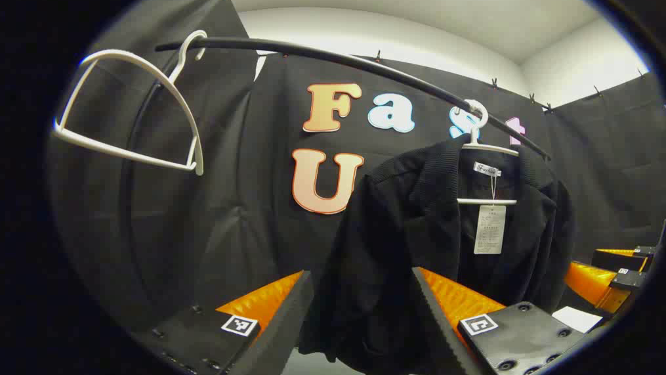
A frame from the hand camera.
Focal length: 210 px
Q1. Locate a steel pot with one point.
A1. Not visible.

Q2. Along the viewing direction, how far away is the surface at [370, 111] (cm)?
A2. 100.1 cm.

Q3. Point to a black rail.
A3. [336, 60]

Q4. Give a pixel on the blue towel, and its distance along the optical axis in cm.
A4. Not in view.

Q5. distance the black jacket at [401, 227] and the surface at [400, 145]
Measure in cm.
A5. 78.2 cm.

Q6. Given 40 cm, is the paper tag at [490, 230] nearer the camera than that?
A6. Yes.

